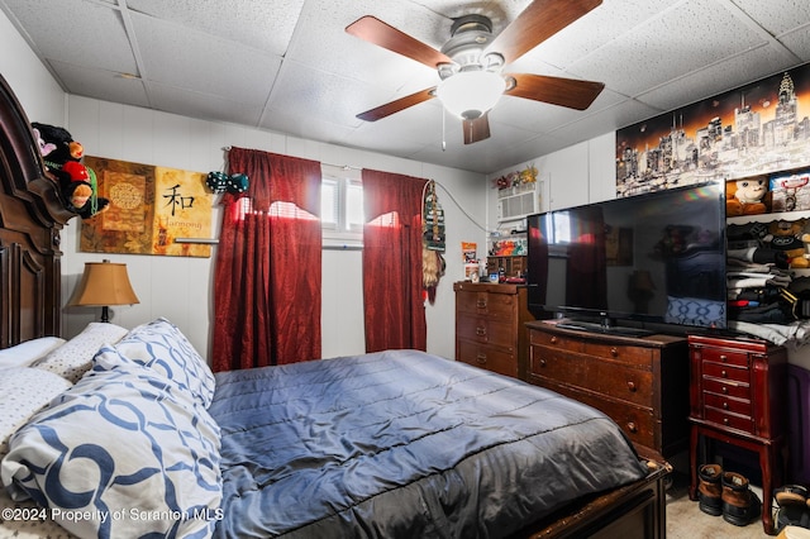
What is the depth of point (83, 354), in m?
1.24
